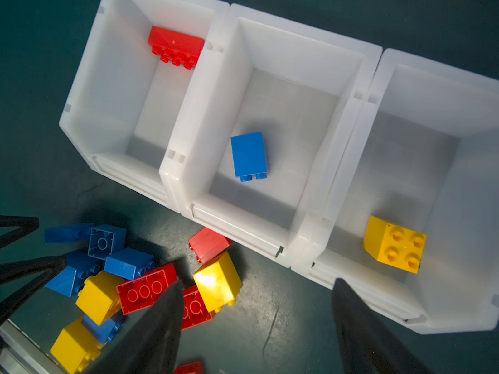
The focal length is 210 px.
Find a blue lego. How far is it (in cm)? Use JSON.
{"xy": [246, 146], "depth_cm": 20.7}
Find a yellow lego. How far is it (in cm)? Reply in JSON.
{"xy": [394, 244], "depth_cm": 17.7}
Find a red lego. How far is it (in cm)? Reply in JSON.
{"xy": [177, 47], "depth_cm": 22.6}
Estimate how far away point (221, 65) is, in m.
0.169
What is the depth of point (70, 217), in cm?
28.1
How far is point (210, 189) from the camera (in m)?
0.245
